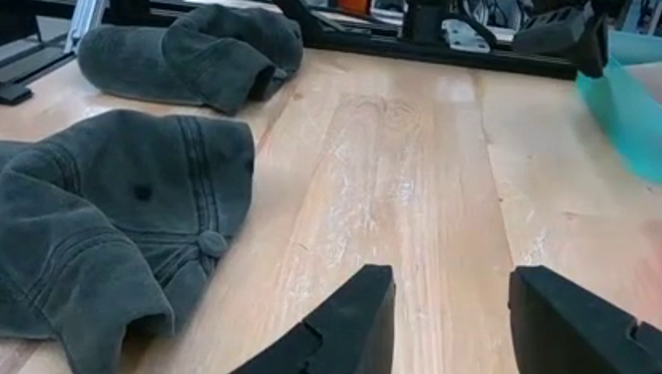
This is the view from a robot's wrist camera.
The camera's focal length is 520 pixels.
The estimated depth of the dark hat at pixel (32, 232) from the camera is 25.7 cm.
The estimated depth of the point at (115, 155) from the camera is 32.7 cm.
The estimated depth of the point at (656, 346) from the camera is 6.4 cm.
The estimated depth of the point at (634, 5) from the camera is 190.6 cm.
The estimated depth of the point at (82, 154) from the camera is 30.7 cm.
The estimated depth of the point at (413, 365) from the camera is 24.9 cm.
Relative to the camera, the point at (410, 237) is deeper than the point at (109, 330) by 11.0 cm.
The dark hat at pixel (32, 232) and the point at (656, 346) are 26.3 cm apart.
